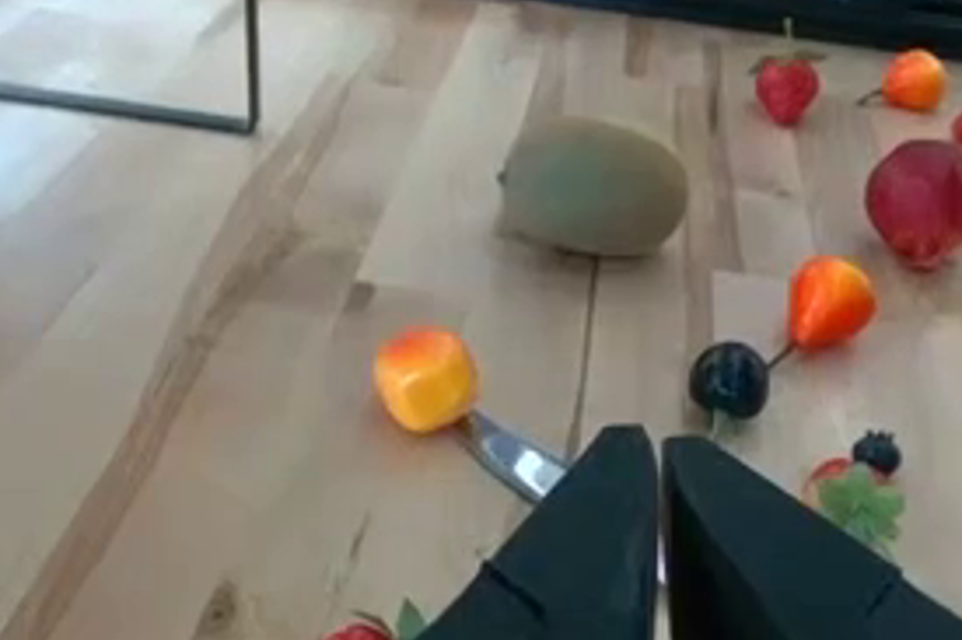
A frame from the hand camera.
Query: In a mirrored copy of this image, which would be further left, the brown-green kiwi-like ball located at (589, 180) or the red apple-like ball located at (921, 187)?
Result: The red apple-like ball.
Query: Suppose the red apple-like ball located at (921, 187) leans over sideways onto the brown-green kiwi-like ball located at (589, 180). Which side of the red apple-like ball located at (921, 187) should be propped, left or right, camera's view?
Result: Left.
